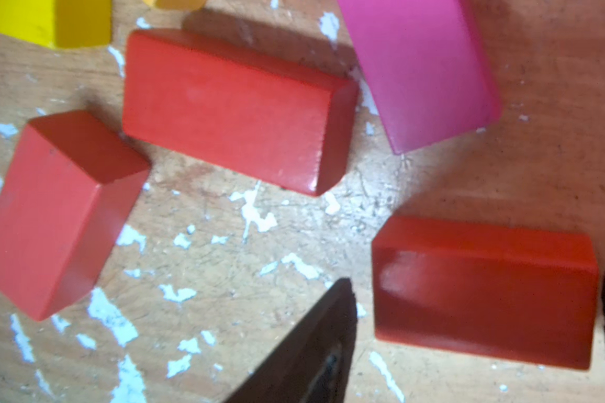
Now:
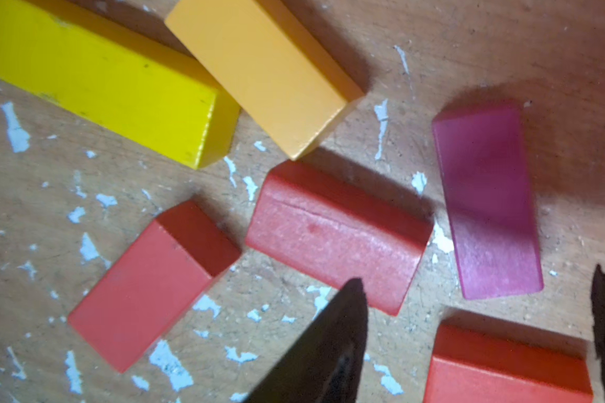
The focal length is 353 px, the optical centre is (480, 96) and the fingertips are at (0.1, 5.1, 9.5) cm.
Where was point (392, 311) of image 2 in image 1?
[312, 193]
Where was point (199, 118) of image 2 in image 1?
out of view
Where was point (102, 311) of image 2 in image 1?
[1, 252]
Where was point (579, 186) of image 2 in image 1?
out of view
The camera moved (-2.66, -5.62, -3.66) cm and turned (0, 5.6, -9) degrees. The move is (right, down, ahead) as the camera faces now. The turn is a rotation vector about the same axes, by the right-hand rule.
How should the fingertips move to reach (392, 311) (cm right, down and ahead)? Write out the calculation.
Same point in image 1: (312, 193)
Lens distortion: small
With the camera's turn undone = (312, 193) rotated by (0, -5.6, 9) degrees = (253, 167)
Shift in y = 167 − 311 = -144 px
Pixels from centre = 167 − 96 = 71 px
Depth = (focal length × move down − pixels from centre × move ahead) ÷ shift = (353 × (-5.62) − 71 × (-3.66)) ÷ (-144) = (-1983.86 − (-259.86)) ÷ (-144) = -1724 ÷ (-144) = 12.0 cm
Right of the camera ≈ -3.0 cm
Down from the camera ≈ 6.9 cm
Offset = (right, down, depth) − fingertips = (-3.0, 6.9, 12.0) − (0.1, 5.1, 9.5) = (-3.1, 1.8, 2.5) cm
Would the fingertips close on that exact spot? no
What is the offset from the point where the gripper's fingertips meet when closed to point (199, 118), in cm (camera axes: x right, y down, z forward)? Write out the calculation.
Same point in image 1: out of view, so can't triangulate
Depth by eye ≈ 11.8 cm
Right of the camera = (x − centre x) × depth ÷ focal length = (199 − 480) × 11.8 ÷ 353 = -9.4 cm
Down from the camera = (y − centre y) × depth ÷ focal length = (118 − 96) × 11.8 ÷ 353 = 0.7 cm
Offset = (right, down, depth) − fingertips = (-9.4, 0.7, 11.8) − (0.1, 5.1, 9.5) = (-9.5, -4.4, 2.3) cm
Would the fingertips close on that exact spot? no
